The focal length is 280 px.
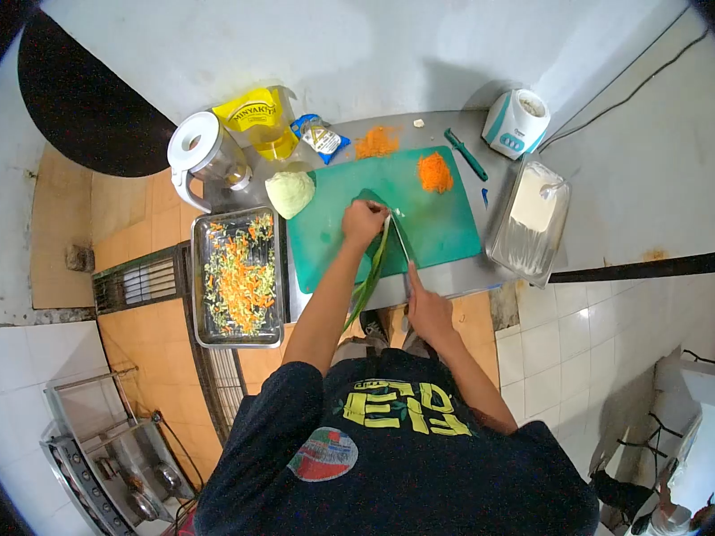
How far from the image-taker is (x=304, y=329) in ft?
1.254

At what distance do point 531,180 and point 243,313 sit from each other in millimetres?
842

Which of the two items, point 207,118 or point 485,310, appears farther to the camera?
point 485,310

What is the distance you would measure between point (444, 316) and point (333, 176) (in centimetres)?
42.1

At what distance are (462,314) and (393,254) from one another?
961mm

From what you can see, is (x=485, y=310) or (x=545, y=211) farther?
(x=485, y=310)

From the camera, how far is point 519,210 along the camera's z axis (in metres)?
0.629

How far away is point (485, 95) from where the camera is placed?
0.576m

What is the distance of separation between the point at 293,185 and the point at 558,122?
0.888m

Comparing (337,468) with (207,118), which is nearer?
(337,468)

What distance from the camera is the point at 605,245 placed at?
0.686 m

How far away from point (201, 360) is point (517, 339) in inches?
73.96

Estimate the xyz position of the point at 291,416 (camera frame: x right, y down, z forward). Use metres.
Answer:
(-0.076, 0.169, 0.272)

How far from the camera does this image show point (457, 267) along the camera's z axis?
1.845m

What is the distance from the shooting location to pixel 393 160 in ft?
2.119

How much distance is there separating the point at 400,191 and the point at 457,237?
18.0 centimetres

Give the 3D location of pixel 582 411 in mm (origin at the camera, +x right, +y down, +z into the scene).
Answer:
(1706, 1100, 1337)

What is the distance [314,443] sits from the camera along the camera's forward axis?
0.743 feet

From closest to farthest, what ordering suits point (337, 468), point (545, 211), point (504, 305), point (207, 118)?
point (337, 468)
point (207, 118)
point (545, 211)
point (504, 305)

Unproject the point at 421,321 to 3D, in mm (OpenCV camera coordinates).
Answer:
(126, 106, 526)

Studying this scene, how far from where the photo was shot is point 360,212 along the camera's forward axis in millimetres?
560

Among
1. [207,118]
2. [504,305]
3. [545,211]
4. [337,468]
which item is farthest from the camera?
[504,305]

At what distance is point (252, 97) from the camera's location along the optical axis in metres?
0.439
